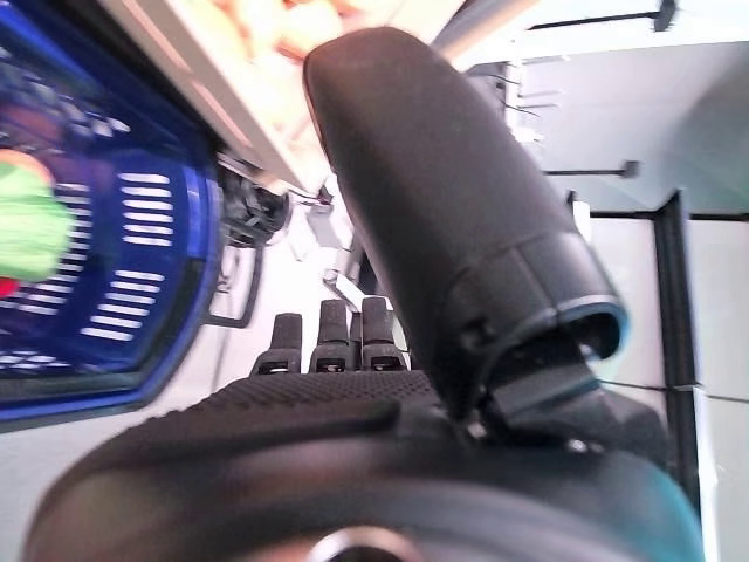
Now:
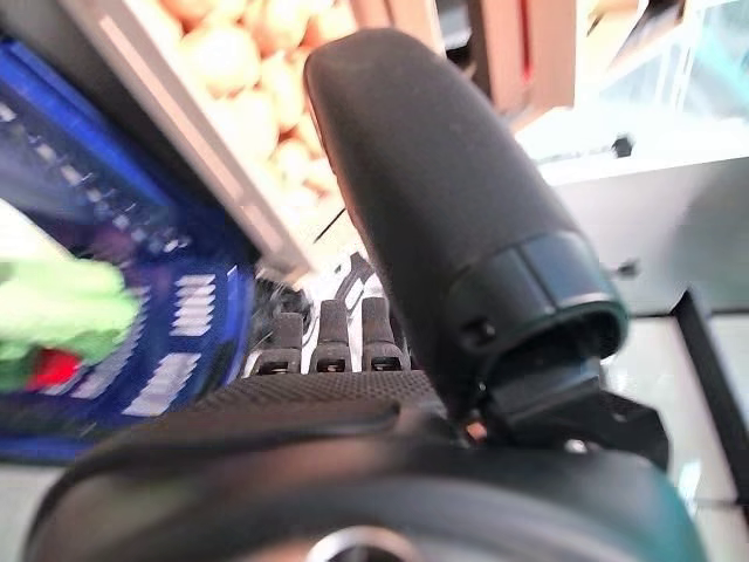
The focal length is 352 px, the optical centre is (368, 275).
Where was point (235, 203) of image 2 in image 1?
[184, 77]
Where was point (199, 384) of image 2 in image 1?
[166, 306]
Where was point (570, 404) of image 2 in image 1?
on the gripper
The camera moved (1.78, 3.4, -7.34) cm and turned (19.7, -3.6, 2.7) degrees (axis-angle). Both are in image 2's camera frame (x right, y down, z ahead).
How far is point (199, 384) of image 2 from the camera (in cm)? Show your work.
In image 1: (166, 306)
Lens distortion: small
Without the rotation = (166, 306) rotated by (-19.7, 3.6, -2.7) degrees = (181, 444)
Shift in y = 444 − 384 = 60 px
Pixels from centre = 444 − 275 = 169 px
Depth = (focal length × move down − pixels from centre × move ahead) / shift = (352 × 3.4 − 169 × (-7.34)) / 60 = (1196.8 − (-1240.46)) / 60 = 2437.26 / 60 = 40.6 cm
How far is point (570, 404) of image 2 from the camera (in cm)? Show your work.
In image 1: it moves with the camera, so can't triangulate
Depth by eye ≈ 5.7 cm
